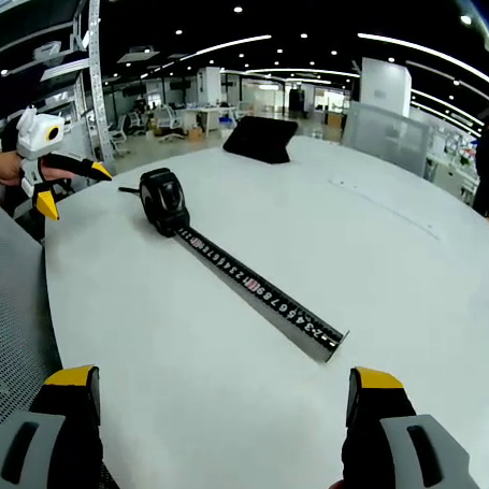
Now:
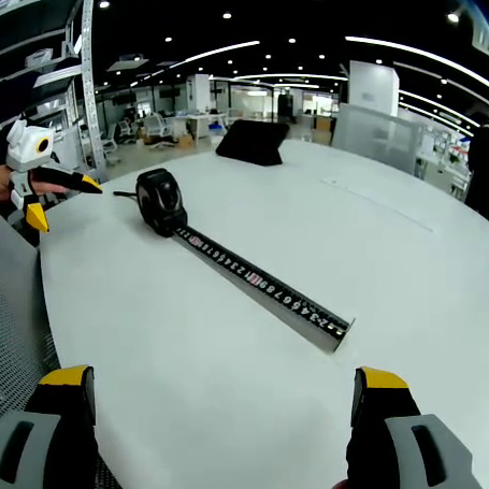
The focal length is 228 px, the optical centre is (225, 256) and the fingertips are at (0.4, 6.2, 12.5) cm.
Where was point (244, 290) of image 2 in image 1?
[241, 296]
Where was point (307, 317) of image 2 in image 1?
[302, 327]
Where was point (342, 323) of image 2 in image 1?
[336, 334]
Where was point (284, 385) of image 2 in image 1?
[274, 392]
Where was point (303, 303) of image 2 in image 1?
[299, 312]
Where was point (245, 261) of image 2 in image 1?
[244, 266]
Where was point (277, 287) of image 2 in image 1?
[274, 294]
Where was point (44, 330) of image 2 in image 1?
[47, 325]
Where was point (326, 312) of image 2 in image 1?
[321, 322]
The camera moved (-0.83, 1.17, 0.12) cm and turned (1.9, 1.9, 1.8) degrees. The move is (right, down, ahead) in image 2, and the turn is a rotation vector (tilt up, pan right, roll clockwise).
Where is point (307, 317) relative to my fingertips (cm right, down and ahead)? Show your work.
Match in image 1: (302, 327)
Lens distortion: small
Without the rotation = (302, 327) rotated by (-1.9, -1.9, -1.8) degrees = (297, 332)
Disparity in y = 332 - 317 = 15 px
Pixels from centre = 332 - 256 = 76 px
Depth = (focal length · move down - pixels from centre · move ahead) / disparity = (228 · 1.17 - 76 · 0.12) / 15 = (266.76 - 9.12) / 15 = 257.64 / 15 = 17.2 cm
Right of the camera ≈ 6.7 cm
Down from the camera ≈ 5.0 cm
From the fingertips = (right, down, depth) - fingertips = (6.7, 5.0, 17.2) - (0.4, 6.2, 12.5) = (6.3, -1.2, 4.7) cm
If I closed now, would that point be between the fingertips? no
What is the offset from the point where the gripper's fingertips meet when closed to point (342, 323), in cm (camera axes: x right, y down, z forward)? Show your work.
Match in image 1: (336, 334)
Lens distortion: too large to triangulate
Depth by eye ≈ 16.4 cm
Right of the camera ≈ 9.6 cm
Down from the camera ≈ 5.5 cm
From the fingertips = (right, down, depth) - fingertips = (9.6, 5.5, 16.4) - (0.4, 6.2, 12.5) = (9.2, -0.7, 3.9) cm
If I closed now, would that point be between the fingertips? no
